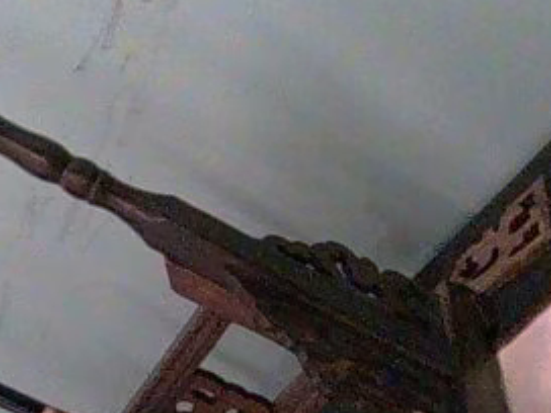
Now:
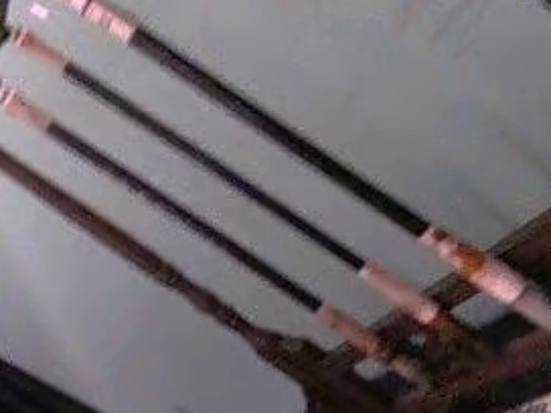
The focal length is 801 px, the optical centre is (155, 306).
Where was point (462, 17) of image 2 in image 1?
[78, 212]
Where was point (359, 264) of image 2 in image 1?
out of view
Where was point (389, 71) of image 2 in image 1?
[32, 268]
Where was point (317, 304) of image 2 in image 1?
out of view
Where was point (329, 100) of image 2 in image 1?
out of view
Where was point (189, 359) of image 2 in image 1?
out of view
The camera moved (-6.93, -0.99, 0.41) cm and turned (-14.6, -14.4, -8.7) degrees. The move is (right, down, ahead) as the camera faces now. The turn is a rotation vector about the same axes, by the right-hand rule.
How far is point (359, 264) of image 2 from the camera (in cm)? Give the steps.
Same point in image 1: out of view, so can't triangulate
Estimated depth ≈ 34.5 cm
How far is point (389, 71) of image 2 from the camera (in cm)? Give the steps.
Same point in image 1: (32, 268)
Lens distortion: small
Without the rotation = (32, 268) rotated by (14.6, 14.4, 8.7) degrees = (257, 53)
Shift in x = 257 − 389 = -132 px
Pixels from centre = 257 − 155 = 102 px
Depth = (focal length × move right − pixels from centre × move ahead) / shift = (801 × (-6.93) − 102 × 0.41) / (-132) = (-5550.93 − 41.82) / (-132) = -5592.75 / (-132) = 42.4 cm
